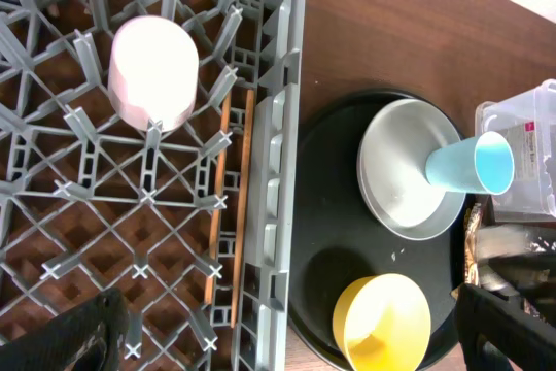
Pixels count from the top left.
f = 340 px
<question>The gripper must shift which way to line up with the pink cup, left or right?</question>
<answer>Horizontally, the pink cup is offset from the gripper to the left.</answer>
<question>Let me know the depth of the pink cup. (in millimeters)</question>
<answer>From the viewpoint of this photo, the pink cup is 236 mm away.</answer>
